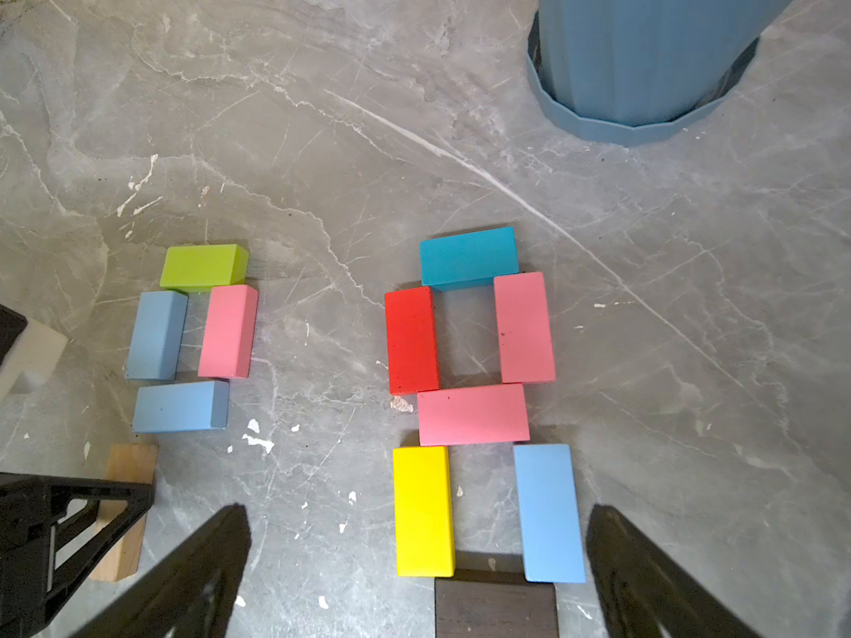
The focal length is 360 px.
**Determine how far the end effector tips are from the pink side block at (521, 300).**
Around 14.5 cm

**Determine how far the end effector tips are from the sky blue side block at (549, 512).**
Around 11.7 cm

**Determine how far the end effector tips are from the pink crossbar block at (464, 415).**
Around 11.0 cm

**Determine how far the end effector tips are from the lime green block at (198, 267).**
Around 24.4 cm

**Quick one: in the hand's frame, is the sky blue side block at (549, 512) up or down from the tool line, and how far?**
Down: 7.3 cm

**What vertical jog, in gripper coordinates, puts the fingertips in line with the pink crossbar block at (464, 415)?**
Down: 4.6 cm

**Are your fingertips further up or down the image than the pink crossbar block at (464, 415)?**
Down

